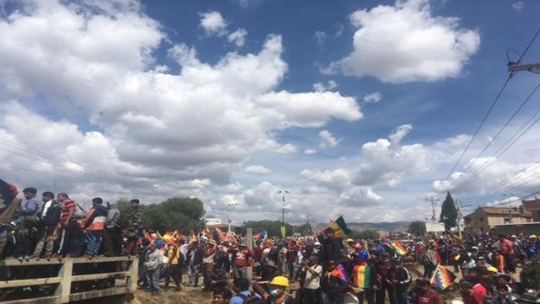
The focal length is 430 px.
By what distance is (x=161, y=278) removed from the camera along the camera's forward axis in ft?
52.2

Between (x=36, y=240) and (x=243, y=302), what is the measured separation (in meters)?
5.24

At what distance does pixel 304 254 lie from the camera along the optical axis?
2183 centimetres

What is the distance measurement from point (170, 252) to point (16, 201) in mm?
7068

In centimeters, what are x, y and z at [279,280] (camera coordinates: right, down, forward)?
(15, 198, 664)

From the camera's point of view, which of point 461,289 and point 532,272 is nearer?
point 461,289

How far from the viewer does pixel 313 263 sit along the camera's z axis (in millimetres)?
11125

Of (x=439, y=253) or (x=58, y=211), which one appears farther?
(x=439, y=253)

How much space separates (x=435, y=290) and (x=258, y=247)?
12.4 metres

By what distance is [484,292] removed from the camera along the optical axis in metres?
7.83

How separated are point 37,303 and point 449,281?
9909 millimetres

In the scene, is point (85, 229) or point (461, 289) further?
point (85, 229)

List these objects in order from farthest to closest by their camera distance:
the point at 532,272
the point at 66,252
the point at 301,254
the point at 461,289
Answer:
the point at 301,254 → the point at 532,272 → the point at 66,252 → the point at 461,289

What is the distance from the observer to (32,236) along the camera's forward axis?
9031mm

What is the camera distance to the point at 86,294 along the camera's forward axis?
8.99 meters

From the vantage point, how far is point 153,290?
12828mm

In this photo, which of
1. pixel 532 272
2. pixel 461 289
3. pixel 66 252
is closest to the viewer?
pixel 461 289

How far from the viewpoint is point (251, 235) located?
63.1 ft

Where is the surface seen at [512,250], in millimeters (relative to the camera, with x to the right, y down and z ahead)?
(9245, 3756, 16422)

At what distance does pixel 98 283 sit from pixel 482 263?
10.4 m

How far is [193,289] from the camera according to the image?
50.3ft

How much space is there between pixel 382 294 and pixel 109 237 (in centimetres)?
735

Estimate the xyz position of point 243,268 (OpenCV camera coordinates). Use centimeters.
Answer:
(-96, 420, 1552)
